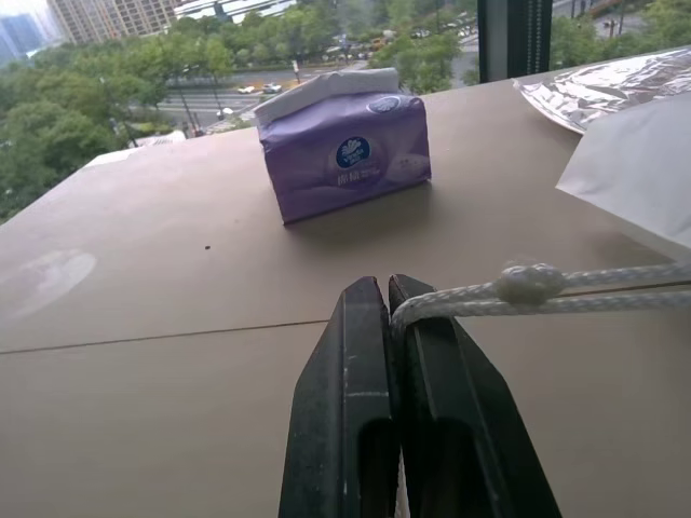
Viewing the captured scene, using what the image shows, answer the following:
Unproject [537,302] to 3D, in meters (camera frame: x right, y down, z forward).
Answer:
(0.034, 0.007, 0.074)

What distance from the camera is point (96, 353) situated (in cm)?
26.5

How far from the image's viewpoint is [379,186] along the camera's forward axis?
342 millimetres

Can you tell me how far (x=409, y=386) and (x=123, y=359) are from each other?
240 mm

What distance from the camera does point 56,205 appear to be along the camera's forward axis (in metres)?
0.539

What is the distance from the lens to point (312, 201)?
33.9 centimetres

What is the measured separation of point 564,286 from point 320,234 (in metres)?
0.255

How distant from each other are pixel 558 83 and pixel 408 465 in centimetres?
47.3

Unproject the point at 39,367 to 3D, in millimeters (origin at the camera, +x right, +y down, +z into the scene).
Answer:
(-193, 68, 266)

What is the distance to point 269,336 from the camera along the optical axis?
243mm

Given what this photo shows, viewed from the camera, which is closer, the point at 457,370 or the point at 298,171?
the point at 457,370

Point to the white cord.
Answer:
(525, 285)

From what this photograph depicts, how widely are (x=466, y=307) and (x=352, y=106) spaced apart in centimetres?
29.5

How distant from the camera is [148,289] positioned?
31.4cm

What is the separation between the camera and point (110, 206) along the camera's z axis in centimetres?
48.8

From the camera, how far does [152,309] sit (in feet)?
0.954

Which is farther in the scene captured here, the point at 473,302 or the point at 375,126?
the point at 375,126
